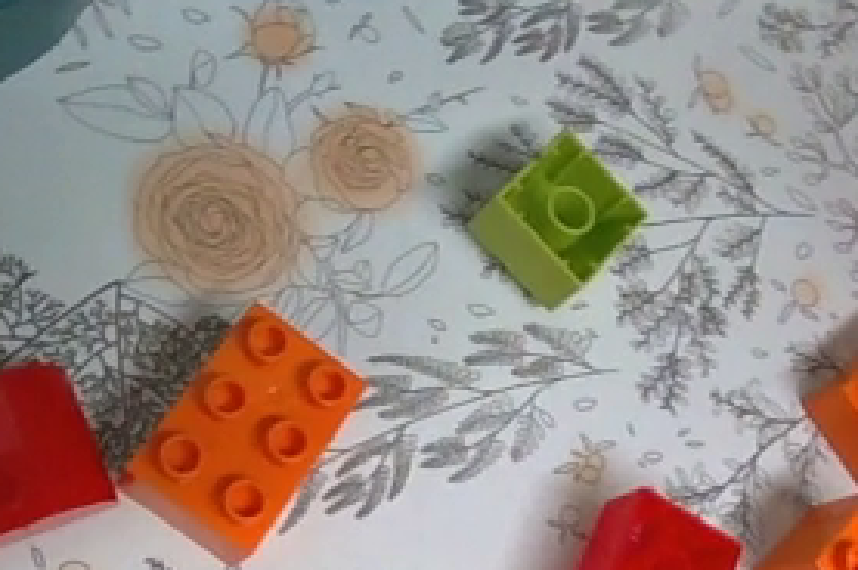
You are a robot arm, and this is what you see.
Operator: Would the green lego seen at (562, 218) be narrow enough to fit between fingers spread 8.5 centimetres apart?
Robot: Yes.
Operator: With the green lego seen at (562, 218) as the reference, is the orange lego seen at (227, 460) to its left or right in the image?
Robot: Left.
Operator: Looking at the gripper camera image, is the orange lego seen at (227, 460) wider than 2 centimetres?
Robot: Yes.
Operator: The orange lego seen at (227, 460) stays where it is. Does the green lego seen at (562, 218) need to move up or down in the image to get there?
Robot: Down.
